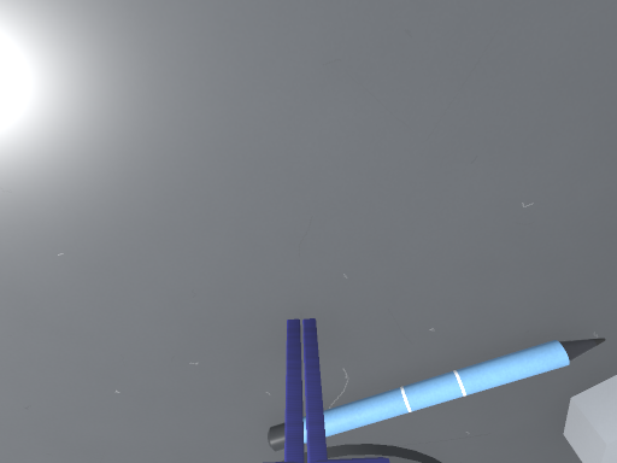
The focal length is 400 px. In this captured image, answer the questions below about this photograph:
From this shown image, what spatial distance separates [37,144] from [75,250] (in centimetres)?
2.7

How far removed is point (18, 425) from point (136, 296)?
0.067 metres

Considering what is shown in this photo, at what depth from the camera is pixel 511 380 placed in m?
0.116

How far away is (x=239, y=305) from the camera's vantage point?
110 millimetres

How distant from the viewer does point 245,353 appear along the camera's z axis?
0.118 metres

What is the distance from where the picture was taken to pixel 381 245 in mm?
103

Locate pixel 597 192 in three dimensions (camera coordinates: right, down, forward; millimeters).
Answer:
(72, -10, 99)

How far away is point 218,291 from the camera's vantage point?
0.352 ft

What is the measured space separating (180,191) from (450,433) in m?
0.120

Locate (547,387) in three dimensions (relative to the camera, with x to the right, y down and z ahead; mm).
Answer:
(78, 51, 129)

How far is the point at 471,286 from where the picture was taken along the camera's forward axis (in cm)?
11.0

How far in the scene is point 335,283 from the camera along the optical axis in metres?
0.108

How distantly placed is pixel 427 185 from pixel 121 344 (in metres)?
0.095

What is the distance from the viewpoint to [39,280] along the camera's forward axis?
0.104 m

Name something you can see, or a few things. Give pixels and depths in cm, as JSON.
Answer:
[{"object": "pen", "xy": [445, 387], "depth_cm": 11.8}]
